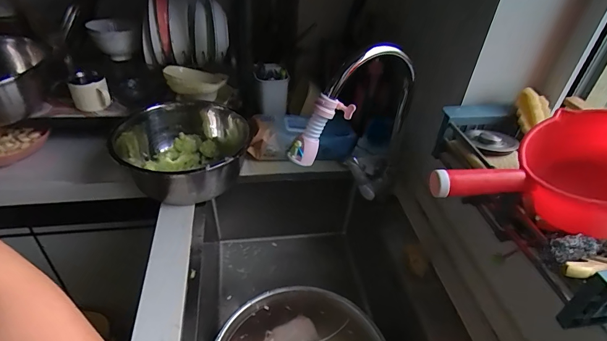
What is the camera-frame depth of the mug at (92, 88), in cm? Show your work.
Edges: (69, 91), (109, 91)
Actual size across the view: about 10.0 cm
Size in pixels = 109 - 69 = 40 px
Focal length: about 360 px
Distance from the camera = focal length * actual size / size in pixels = 360 * 10.0 / 40 = 90.0 cm
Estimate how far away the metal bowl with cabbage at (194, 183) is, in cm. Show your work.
Edges: (107, 145), (248, 145)
Actual size across the view: about 31.8 cm
Size in pixels = 248 - 107 = 141 px
Distance from the camera = focal length * actual size / size in pixels = 360 * 31.8 / 141 = 81.2 cm
